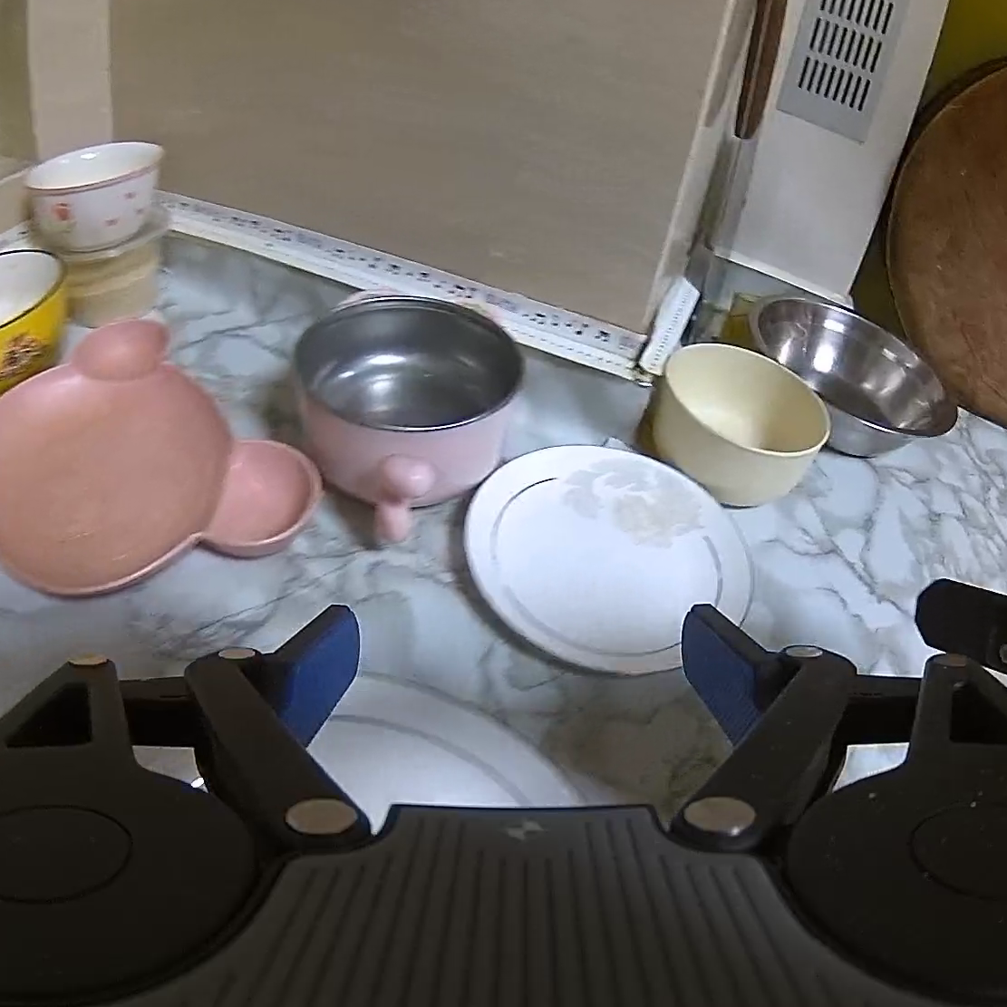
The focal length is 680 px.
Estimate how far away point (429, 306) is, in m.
0.397
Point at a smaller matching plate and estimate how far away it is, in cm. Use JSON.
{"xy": [592, 552], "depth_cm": 36.1}
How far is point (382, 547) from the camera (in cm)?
34.6
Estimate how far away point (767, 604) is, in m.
0.355
